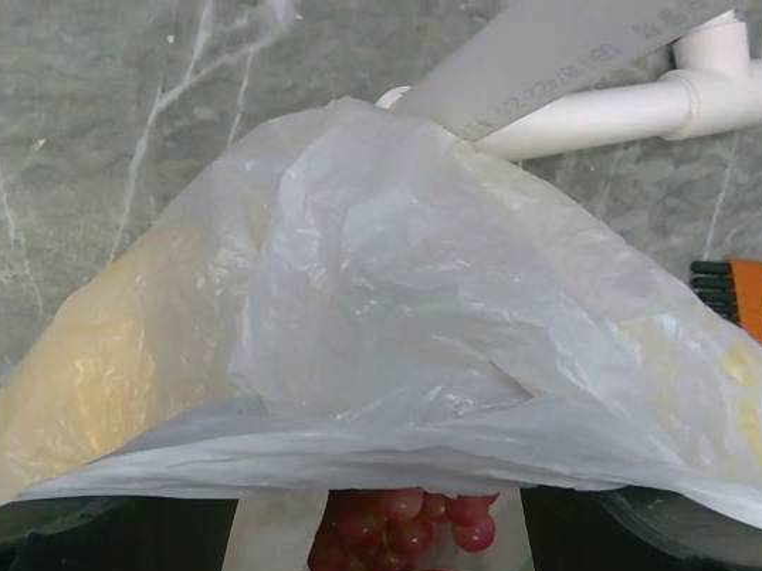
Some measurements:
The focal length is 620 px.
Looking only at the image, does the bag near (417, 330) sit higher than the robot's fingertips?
yes

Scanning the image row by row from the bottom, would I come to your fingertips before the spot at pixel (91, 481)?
no

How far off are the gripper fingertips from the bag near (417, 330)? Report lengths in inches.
1.3

